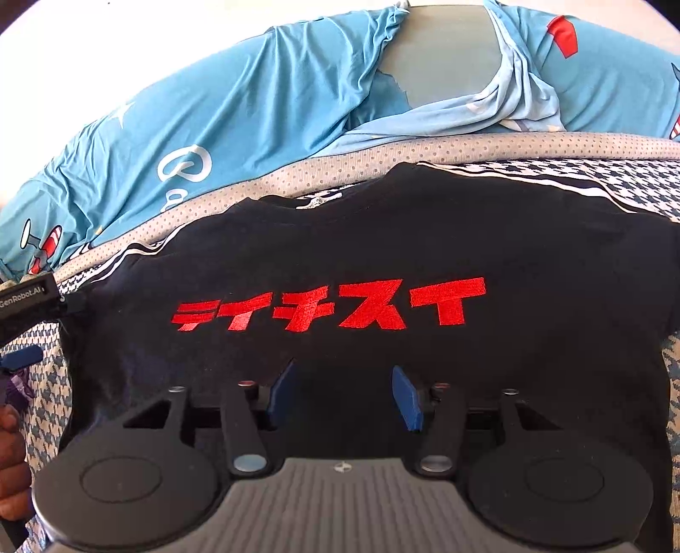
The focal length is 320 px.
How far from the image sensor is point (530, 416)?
72 millimetres

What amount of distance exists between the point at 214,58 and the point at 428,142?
25.0 cm

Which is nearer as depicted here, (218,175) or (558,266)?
(558,266)

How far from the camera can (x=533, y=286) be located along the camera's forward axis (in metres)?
0.16

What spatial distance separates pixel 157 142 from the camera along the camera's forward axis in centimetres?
29.4

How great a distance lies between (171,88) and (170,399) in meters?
0.36

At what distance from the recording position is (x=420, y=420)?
0.285ft

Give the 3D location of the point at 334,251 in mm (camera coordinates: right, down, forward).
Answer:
(-5, -30, 219)

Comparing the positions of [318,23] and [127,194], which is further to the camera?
[127,194]

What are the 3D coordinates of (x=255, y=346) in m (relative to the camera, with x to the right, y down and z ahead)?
(-0.054, 0.032, 0.193)

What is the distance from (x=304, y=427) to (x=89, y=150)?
43.7 centimetres

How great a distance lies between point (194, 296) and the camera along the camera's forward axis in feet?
0.76

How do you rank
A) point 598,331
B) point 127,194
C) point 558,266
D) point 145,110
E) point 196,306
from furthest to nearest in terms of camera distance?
1. point 127,194
2. point 145,110
3. point 196,306
4. point 558,266
5. point 598,331

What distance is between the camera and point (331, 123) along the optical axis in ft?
0.92

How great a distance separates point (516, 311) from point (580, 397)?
2.39 inches

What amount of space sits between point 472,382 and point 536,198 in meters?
0.15

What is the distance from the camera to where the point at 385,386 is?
15.8 centimetres

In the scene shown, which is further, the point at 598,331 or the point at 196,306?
the point at 196,306

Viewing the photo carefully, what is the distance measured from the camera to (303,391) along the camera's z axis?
0.17 m

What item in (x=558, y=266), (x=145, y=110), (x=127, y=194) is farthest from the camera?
(x=127, y=194)

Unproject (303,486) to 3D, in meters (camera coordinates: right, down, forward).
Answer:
(-0.007, 0.035, 0.051)

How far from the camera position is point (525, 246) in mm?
175

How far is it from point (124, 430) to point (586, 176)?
1.184ft
